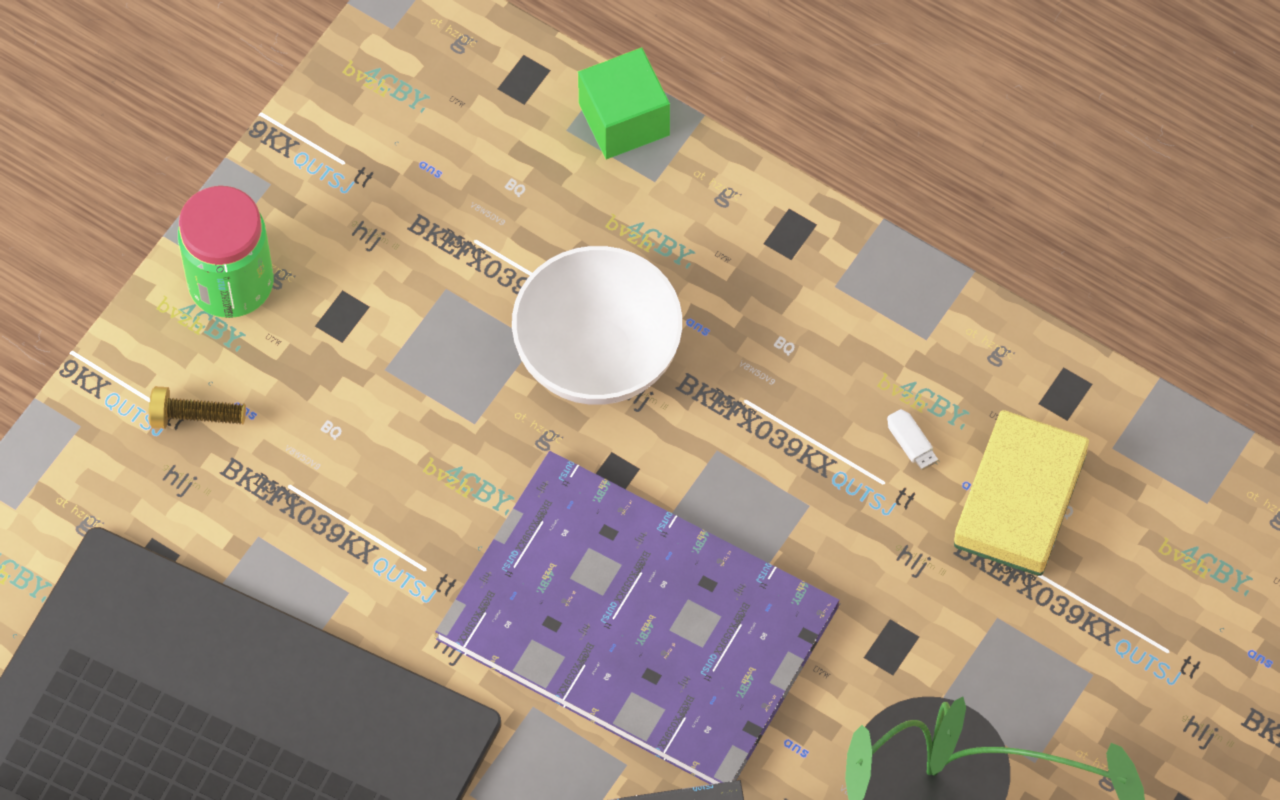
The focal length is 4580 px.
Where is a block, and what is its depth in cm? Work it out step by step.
Location: (624, 103)
Opposite edges: (607, 60), (640, 146)
Size in the image = √((640 - 607)² + (146 - 60)²) = 92 px
True size ≈ 6.9 cm
Distance from the camera = focal length · true size / size in the image = 4580 · 6.9 / 92 = 343.5 cm
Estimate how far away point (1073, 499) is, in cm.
328.3
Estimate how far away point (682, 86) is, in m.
4.35
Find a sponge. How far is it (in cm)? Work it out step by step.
Location: (1021, 493)
Opposite edges: (995, 561), (1046, 424)
Size in the image = √((1046 - 995)² + (561 - 424)²) = 146 px
True size ≈ 10.8 cm
Distance from the camera = focal length · true size / size in the image = 4580 · 10.8 / 146 = 338.8 cm
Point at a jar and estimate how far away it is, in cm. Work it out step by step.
Location: (225, 252)
Opposite edges: (182, 258), (268, 244)
Size in the image = √((268 - 182)² + (258 - 244)²) = 87 px
True size ≈ 6.2 cm
Distance from the camera = focal length · true size / size in the image = 4580 · 6.2 / 87 = 326.4 cm
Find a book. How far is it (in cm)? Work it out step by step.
Location: (637, 620)
Opposite edges: (491, 542), (784, 697)
Size in the image = √((784 - 491)² + (697 - 542)²) = 331 px
True size ≈ 23.7 cm
Distance from the camera = focal length · true size / size in the image = 4580 · 23.7 / 331 = 327.9 cm
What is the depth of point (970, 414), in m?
3.31
